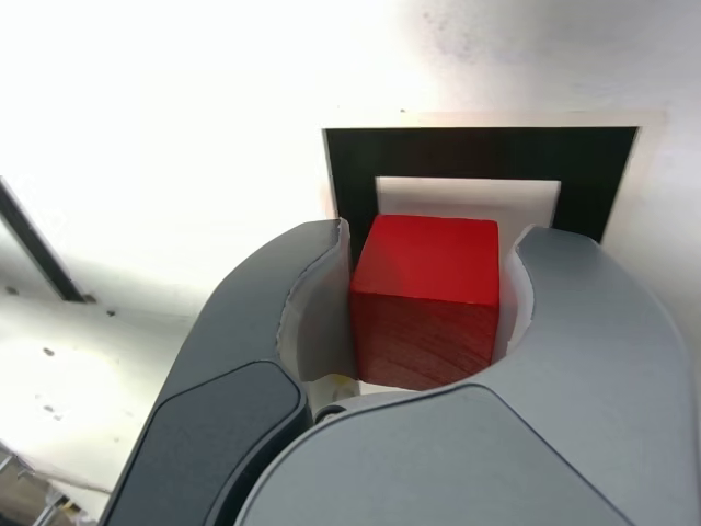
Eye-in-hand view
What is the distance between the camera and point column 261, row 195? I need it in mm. 174 millimeters
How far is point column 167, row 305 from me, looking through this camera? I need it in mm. 240 millimeters
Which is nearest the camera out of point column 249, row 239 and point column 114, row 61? point column 114, row 61
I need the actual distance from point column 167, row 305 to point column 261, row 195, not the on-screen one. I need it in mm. 107 millimeters
